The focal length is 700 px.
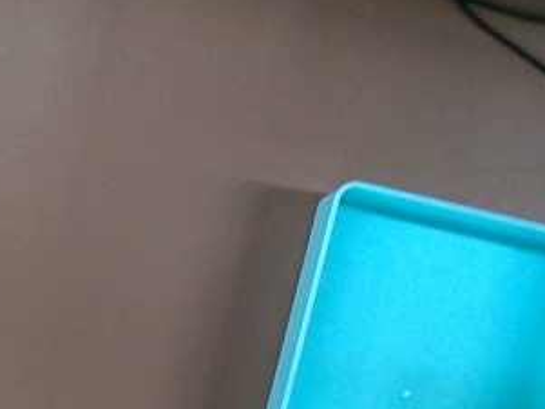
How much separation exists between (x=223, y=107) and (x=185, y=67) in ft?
0.146

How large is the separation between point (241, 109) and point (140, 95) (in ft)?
0.273

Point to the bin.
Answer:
(486, 234)

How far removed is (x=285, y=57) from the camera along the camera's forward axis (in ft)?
1.908

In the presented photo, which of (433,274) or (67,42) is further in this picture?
(433,274)

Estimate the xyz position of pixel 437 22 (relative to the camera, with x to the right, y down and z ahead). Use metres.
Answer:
(0.130, -0.146, 0.597)

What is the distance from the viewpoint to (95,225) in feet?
1.853

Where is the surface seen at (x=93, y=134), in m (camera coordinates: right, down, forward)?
(-0.146, -0.057, 0.563)

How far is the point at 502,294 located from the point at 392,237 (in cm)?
10.5

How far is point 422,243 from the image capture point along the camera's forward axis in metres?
0.600

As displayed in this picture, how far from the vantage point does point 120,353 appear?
0.570m

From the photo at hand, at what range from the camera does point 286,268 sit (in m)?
0.586

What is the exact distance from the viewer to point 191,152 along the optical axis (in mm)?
574

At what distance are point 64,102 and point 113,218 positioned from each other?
0.102 m

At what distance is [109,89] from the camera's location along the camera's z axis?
564mm

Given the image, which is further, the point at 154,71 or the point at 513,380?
the point at 513,380

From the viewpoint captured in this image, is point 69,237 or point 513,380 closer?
point 69,237

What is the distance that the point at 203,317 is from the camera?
0.578m
